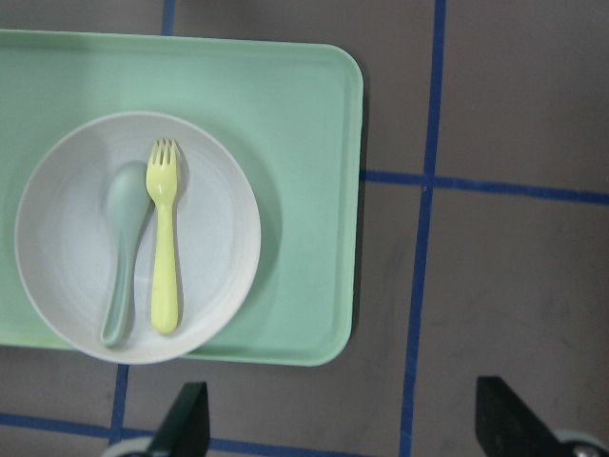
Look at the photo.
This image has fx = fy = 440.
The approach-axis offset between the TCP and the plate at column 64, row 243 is 208 mm.
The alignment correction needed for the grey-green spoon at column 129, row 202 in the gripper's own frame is 158 mm left and 59 mm up.
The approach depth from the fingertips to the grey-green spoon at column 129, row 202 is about 206 mm.
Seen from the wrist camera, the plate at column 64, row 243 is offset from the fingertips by 215 mm left.
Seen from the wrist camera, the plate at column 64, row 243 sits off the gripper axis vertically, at 25 mm up.
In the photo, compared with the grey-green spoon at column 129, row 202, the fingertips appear lower.
